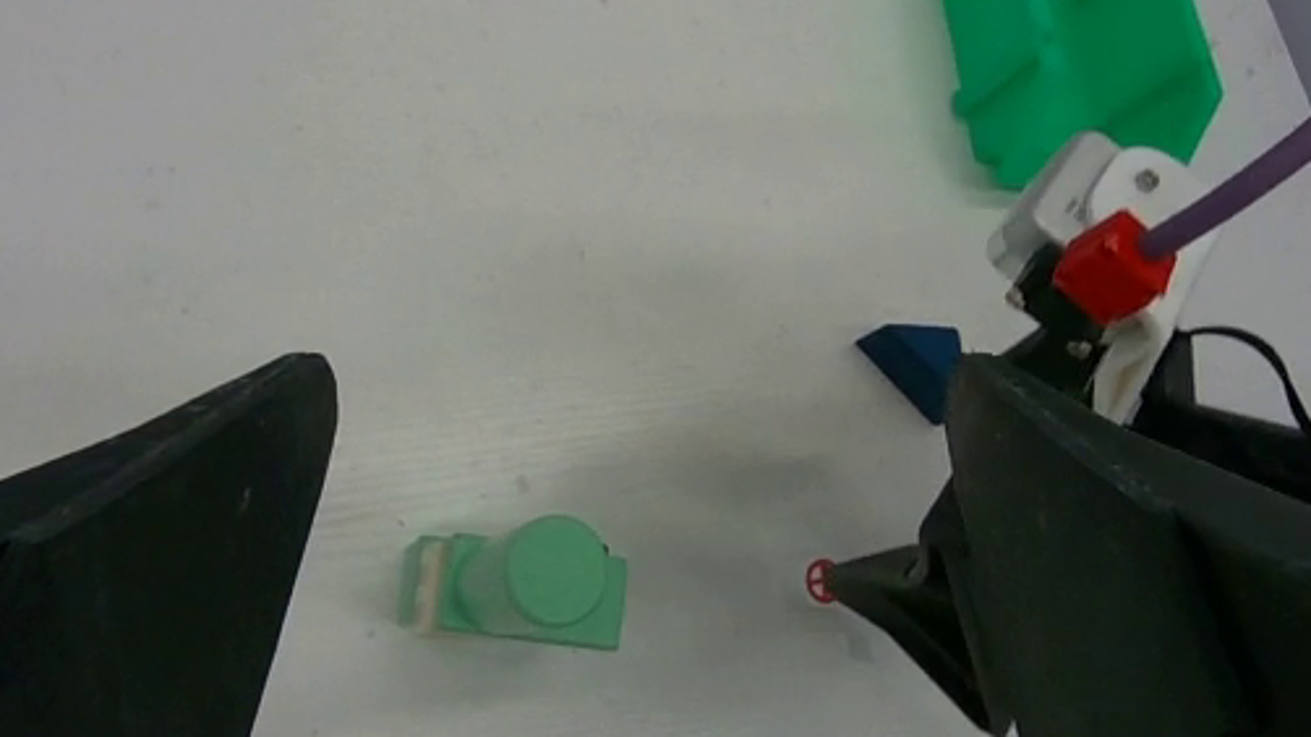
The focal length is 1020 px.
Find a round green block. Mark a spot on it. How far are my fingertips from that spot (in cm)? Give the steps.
Where the fingertips would meet: at (628, 427), depth ~ 14.8 cm
Round green block: at (531, 578), depth ~ 26.4 cm
Ahead = object depth - fingertip depth = 26.4 - 14.8 = 11.6 cm
Right of the fingertips ~ -3.2 cm
Down from the fingertips ~ 5.9 cm
Distance = sqrt(ahead**2 + right**2 + down**2) = sqrt(11.6**2 + (-3.2)**2 + 5.9**2) = 13.4 cm
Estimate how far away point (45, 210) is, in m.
0.372
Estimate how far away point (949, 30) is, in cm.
60.0
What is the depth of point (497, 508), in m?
0.397
